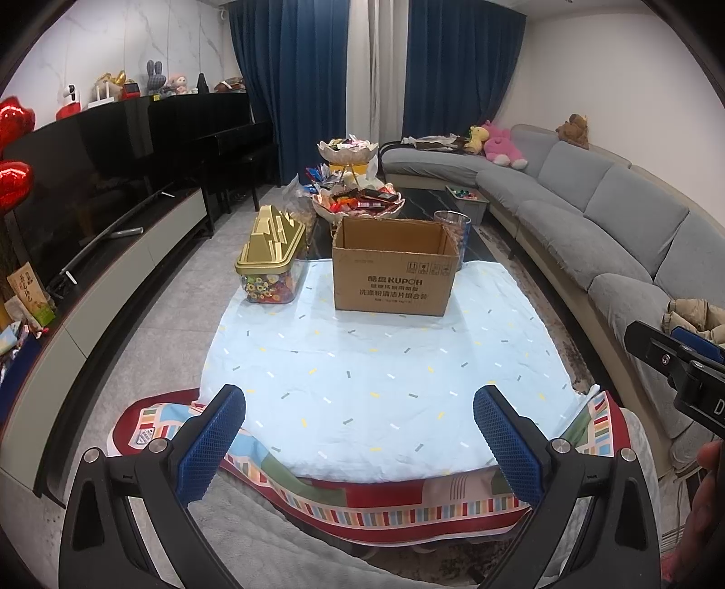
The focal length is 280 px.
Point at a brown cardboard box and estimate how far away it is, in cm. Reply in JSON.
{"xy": [389, 264], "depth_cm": 50.5}
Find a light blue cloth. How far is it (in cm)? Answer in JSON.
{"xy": [351, 395], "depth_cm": 43.8}
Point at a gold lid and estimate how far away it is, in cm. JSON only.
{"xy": [275, 238], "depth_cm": 56.6}
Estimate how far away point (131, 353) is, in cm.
97.4
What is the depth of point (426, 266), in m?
0.499
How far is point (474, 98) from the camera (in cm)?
211.4
